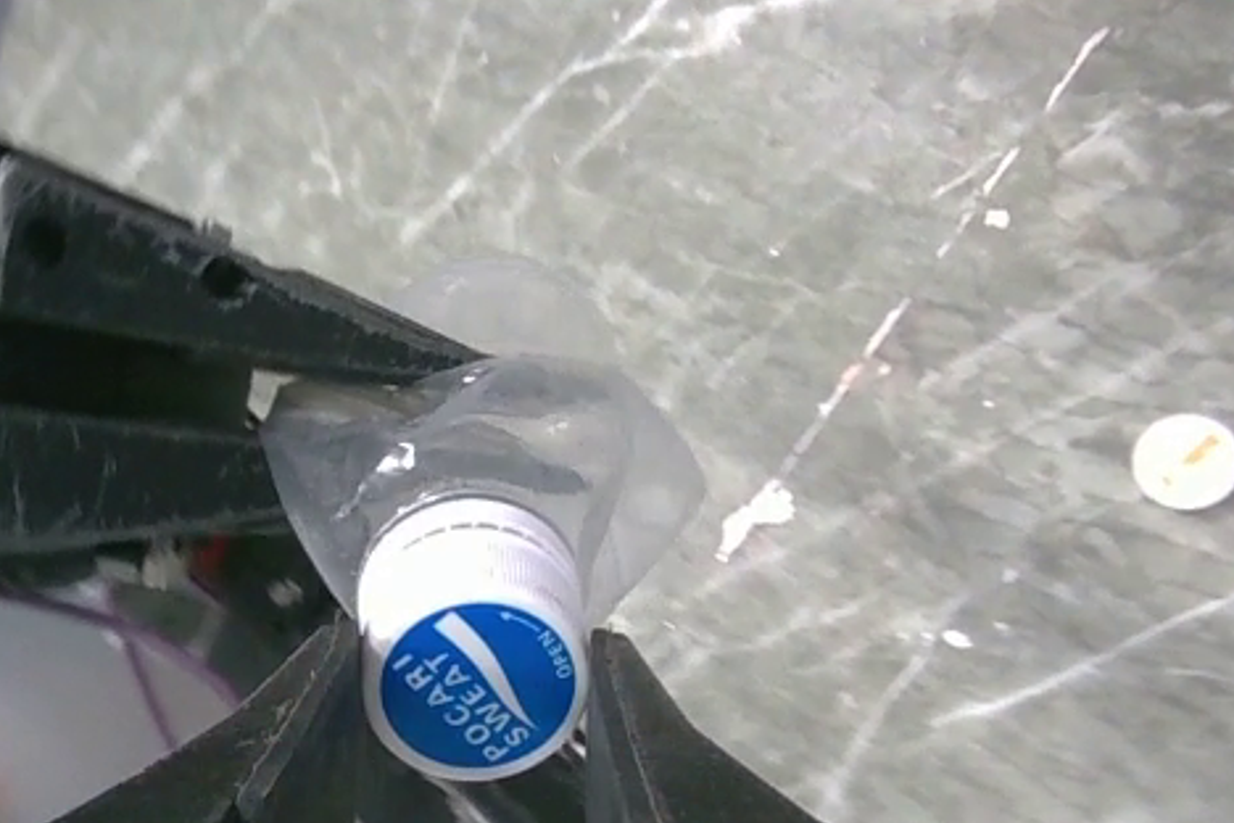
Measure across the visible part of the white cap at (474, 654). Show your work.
Real size ≈ 3.8 cm
Endpoints: (461, 499), (486, 778)
Size in the image = sqrt((486 - 461)^2 + (778 - 499)^2) = 280 px
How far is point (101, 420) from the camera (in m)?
0.18
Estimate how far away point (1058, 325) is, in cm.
36.9
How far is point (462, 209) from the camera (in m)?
0.49
